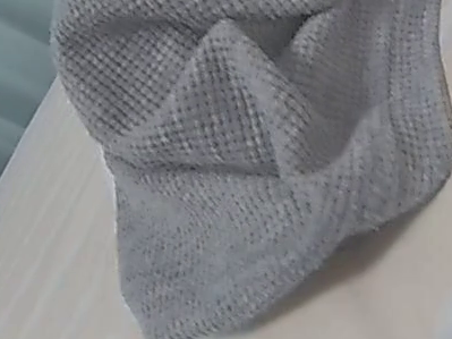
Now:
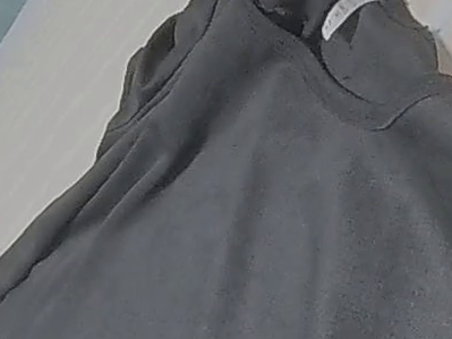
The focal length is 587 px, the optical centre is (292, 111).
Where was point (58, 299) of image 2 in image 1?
out of view
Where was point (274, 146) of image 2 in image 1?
out of view
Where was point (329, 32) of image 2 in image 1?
out of view
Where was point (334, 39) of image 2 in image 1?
out of view
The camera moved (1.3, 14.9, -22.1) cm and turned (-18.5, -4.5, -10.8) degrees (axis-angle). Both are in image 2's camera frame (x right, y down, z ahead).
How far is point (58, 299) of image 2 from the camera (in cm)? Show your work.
Same point in image 1: out of view, so can't triangulate
Depth by eye ≈ 38.4 cm
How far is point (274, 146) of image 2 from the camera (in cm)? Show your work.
Same point in image 1: out of view, so can't triangulate
Depth by eye ≈ 26.7 cm
